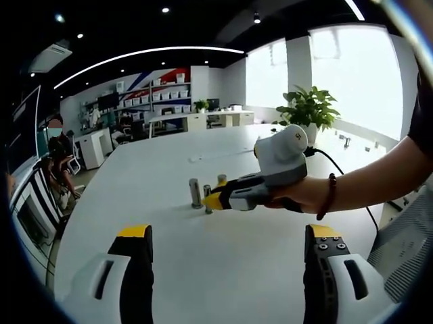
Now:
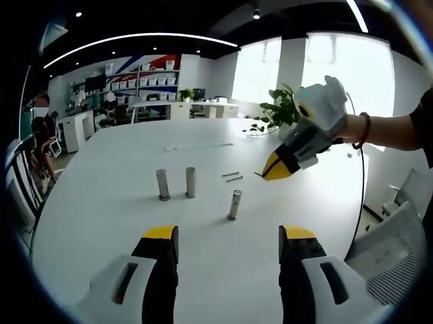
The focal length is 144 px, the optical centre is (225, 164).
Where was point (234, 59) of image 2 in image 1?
[242, 65]
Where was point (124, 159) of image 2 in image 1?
[150, 172]
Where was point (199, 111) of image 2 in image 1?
[216, 120]
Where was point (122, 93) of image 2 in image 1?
[137, 109]
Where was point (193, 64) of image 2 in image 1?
[203, 75]
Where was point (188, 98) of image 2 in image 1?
[203, 109]
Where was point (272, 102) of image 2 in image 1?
[287, 105]
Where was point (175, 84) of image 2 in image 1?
[188, 96]
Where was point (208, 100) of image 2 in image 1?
[223, 110]
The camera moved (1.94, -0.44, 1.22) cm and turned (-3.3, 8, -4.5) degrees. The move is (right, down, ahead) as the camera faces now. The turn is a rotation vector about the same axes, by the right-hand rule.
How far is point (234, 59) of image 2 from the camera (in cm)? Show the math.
In image 1: (242, 65)
Lens distortion: too large to triangulate
Estimated depth ≈ 385.4 cm
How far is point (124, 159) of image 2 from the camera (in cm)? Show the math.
In image 1: (150, 172)
Lens distortion: too large to triangulate
Estimated depth ≈ 39.2 cm
